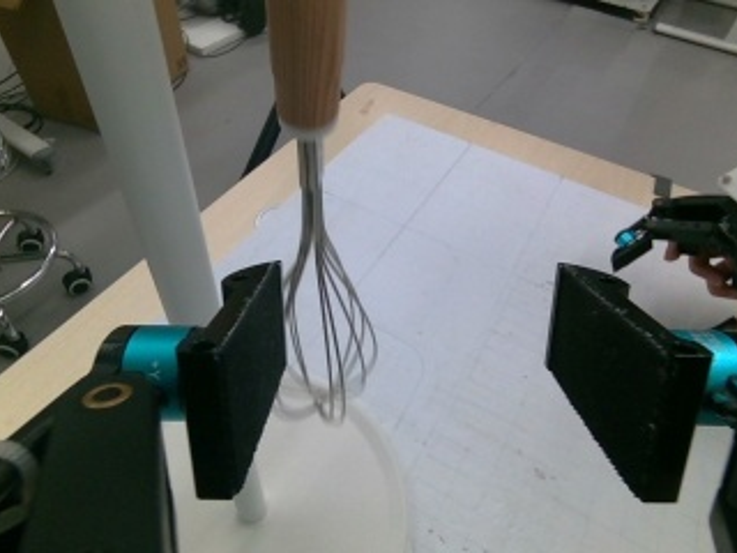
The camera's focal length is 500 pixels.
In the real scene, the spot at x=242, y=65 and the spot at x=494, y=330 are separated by 200.3 cm, point to point.
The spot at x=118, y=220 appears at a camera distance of 145.5 cm.
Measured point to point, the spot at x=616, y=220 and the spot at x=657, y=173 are 141.5 cm apart.
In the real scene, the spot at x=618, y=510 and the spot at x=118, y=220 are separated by 146.2 cm, point to point.
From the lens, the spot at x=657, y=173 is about 175.5 cm away.
